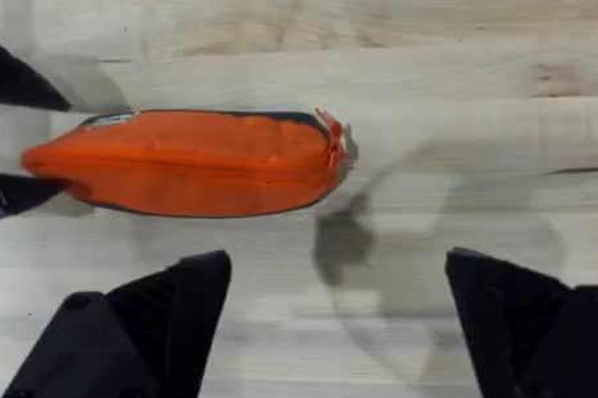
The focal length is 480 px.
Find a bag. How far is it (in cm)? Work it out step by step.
Position in the image: (179, 163)
Edges: (24, 164), (338, 164)
Span in the image = 338 - 24 = 314 px
Real span: about 22.1 cm
Distance = focal length * real span / span in the image = 480 * 22.1 / 314 = 33.8 cm
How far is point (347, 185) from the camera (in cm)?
39.9
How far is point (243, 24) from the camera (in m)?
0.40
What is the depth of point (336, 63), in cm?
39.2
